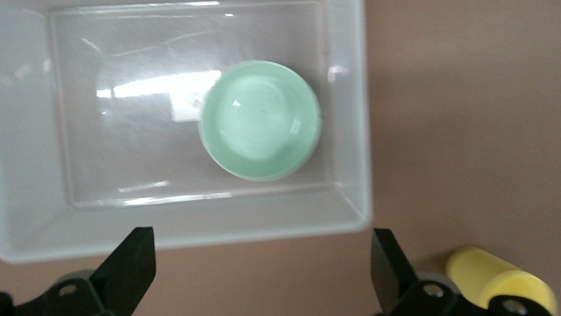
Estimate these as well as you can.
Question: From the camera's point of view, which way should the gripper move to reach the yellow cup, left or right?
Answer: right

Question: If the camera turned toward the box @ <103, 59> and badly overshot, from which edge of the view would the box @ <103, 59> leave, left or right?
Answer: right

Question: Of the left or right border of the picture, which does the yellow cup sit away from?
Answer: left

